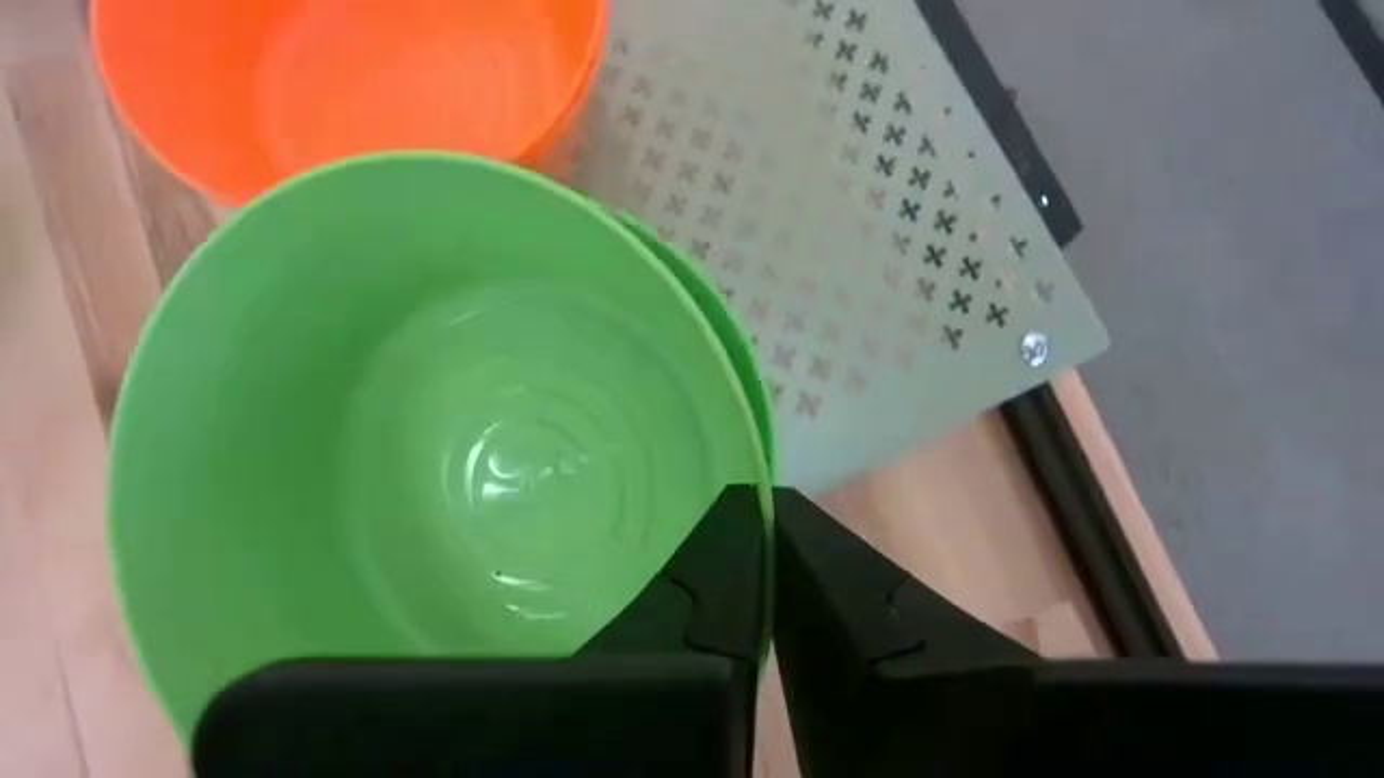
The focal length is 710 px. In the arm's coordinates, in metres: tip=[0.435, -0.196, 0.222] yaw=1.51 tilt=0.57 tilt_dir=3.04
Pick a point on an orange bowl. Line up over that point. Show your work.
Orange bowl: at (267, 87)
Where the gripper would land: (707, 537)
Offset right in the image ~ -0.125 m
Offset up in the image ~ 0.113 m
Image right, in the arm's axes = (cos(yaw), sin(yaw)) = (cos(1.51), sin(1.51)) = (0.061, 0.998)
Image up, in the arm's axes = (-sin(yaw), cos(yaw)) = (-0.998, 0.061)
Move = offset right * image right + offset up * image up = -0.125 * (0.061, 0.998) + 0.113 * (-0.998, 0.061) = (-0.120, -0.118) m
New position = tip + move = (0.435, -0.196) + (-0.120, -0.118) = (0.315, -0.314) m
Distance to move = sqrt((-0.120)**2 + (-0.118)**2) = 0.168 m
Already lined up (within 0.02 m)? 0.168 >= 0.02, so no
